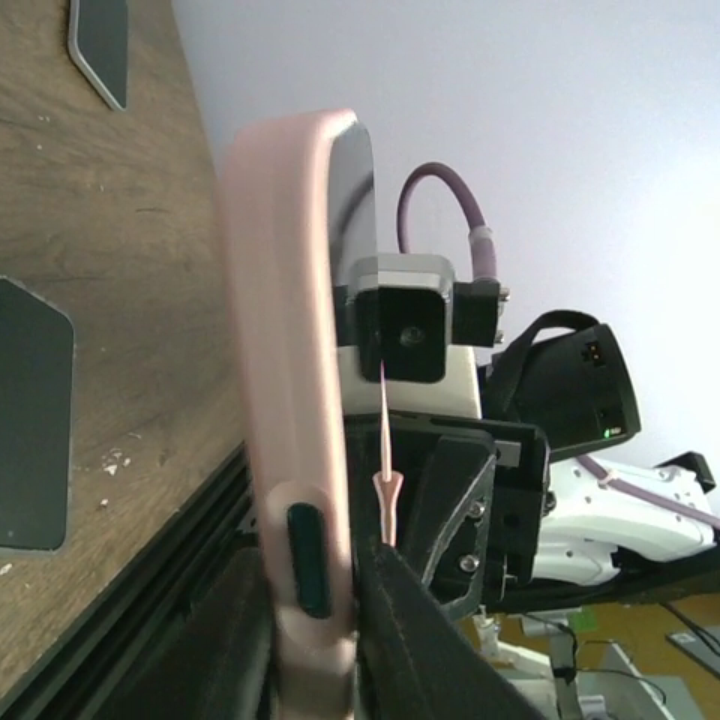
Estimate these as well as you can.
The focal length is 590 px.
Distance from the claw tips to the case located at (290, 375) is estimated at 4.0 centimetres.
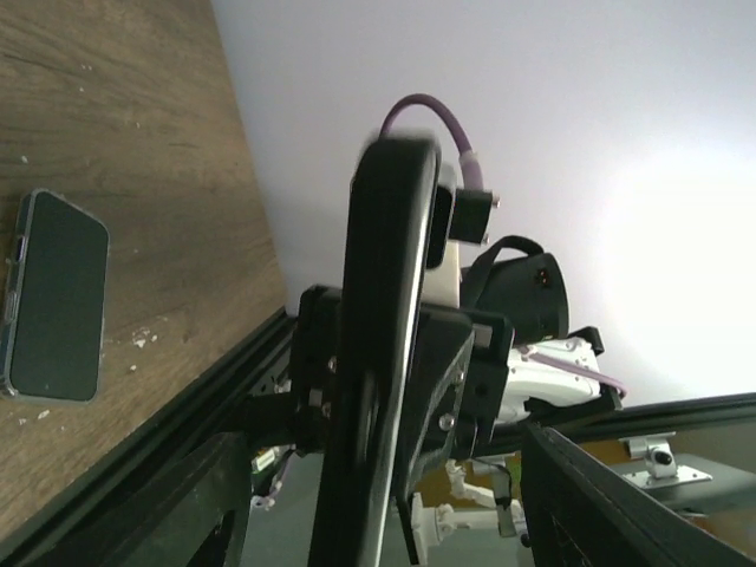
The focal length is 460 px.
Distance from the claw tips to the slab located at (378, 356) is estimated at 2.7 centimetres.
